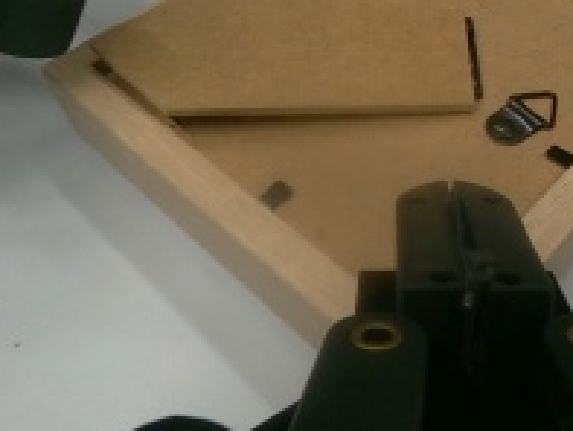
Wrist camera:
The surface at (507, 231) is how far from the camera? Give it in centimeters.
7.6 centimetres from the camera.
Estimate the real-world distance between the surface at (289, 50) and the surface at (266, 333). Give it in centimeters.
About 6.5 centimetres.
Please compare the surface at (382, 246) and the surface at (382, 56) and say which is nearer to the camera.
The surface at (382, 246) is closer.
